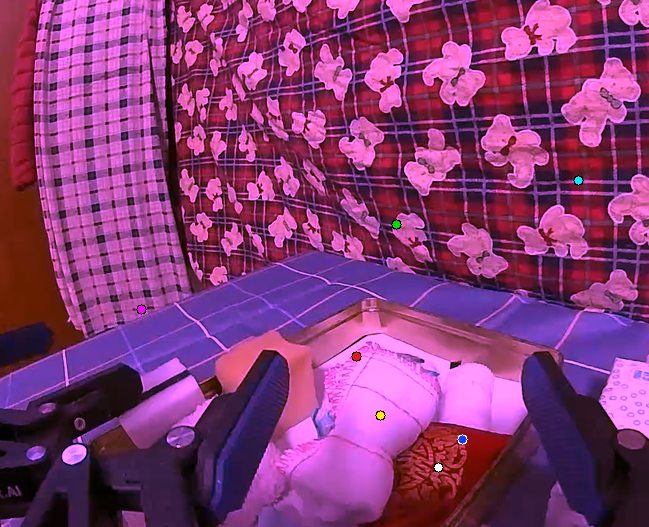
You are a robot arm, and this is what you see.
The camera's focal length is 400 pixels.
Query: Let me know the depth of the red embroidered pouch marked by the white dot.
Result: I'd estimate 17.8 centimetres.
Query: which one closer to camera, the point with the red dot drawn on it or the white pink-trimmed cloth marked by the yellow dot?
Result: The white pink-trimmed cloth marked by the yellow dot is closer.
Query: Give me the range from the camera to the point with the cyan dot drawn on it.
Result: Approximately 31.2 centimetres.
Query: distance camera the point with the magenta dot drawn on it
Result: I'd say 101.6 centimetres.
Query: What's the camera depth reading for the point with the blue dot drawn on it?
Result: About 18.8 centimetres.
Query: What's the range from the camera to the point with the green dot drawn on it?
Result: It's about 51.6 centimetres away.
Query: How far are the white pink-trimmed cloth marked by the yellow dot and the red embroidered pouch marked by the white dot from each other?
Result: ~4.1 centimetres
